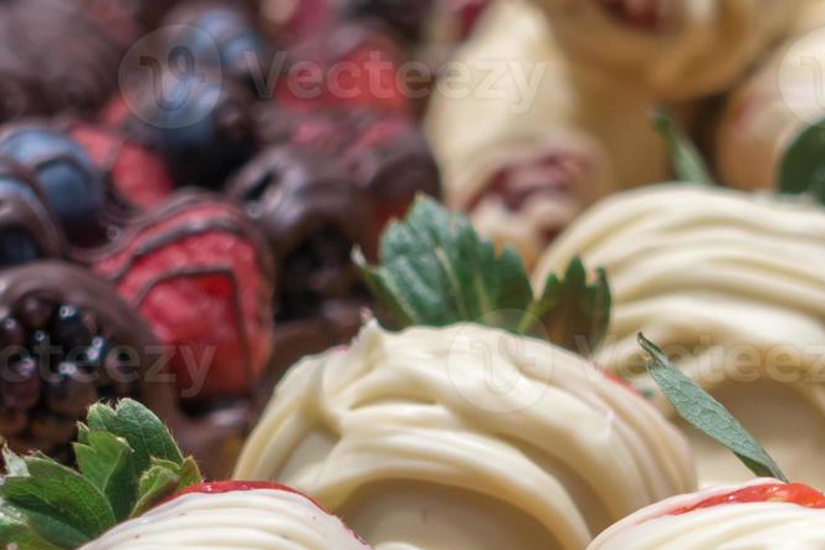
- depth offset the raspberry at x=201, y=293 relative to the white chocolate covered strawberry at x=474, y=464: 60 mm
- real distance the point at x=496, y=196 to the white chocolate covered strawberry at x=474, y=464: 154 mm
- how much farther the point at x=590, y=126 is than the point at x=10, y=396: 128 mm
- camera-to-chocolate covered blackberry at x=46, y=355 distance: 302 mm
- the point at x=496, y=196 depth (from camera): 425 mm
- the point at x=96, y=333 depth estimate: 304 mm
